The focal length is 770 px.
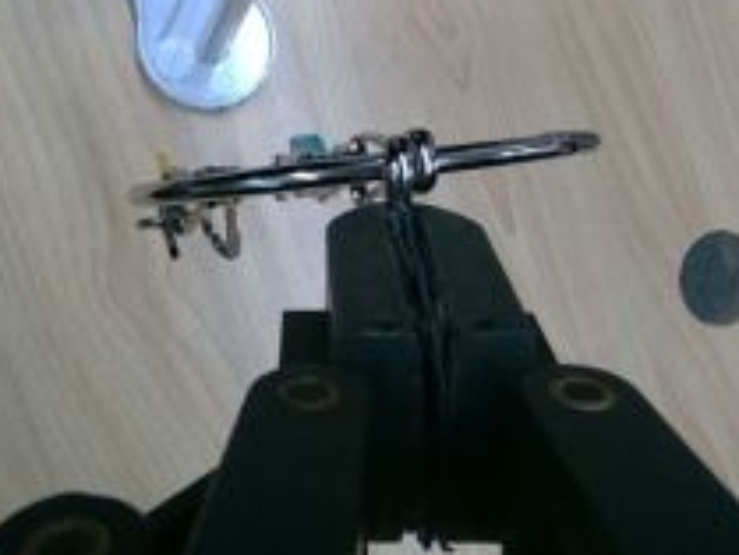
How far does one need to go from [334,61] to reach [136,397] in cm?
17.2

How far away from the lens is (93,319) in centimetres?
32.3

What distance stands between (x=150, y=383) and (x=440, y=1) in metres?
0.22

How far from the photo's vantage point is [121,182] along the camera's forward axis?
32.1 cm

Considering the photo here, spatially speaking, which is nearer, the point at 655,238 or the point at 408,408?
the point at 408,408

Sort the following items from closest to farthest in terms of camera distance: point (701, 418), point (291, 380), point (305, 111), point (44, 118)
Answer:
point (291, 380), point (44, 118), point (305, 111), point (701, 418)

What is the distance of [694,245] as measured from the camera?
0.40 meters

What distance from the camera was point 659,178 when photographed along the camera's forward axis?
39.2cm

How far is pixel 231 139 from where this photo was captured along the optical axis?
1.090 feet

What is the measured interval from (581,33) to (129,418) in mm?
278

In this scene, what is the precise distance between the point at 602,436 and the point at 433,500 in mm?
23

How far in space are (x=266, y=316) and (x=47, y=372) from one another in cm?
9.5

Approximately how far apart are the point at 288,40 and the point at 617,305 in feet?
0.68

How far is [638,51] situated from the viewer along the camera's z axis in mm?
383

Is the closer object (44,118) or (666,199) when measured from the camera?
(44,118)

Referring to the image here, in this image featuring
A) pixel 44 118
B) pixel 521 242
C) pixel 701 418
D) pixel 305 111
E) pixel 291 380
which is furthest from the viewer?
pixel 701 418

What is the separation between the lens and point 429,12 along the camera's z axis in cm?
35.2

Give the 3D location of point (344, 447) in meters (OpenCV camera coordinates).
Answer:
(-0.002, 0.014, 0.065)

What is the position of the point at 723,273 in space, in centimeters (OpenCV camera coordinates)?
(18.4, -0.2, 41.1)

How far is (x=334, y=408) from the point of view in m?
0.07

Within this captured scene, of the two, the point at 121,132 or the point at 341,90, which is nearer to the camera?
the point at 121,132

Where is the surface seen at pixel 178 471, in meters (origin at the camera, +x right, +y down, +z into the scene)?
(-0.084, 0.085, 0.339)

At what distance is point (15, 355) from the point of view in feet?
1.03
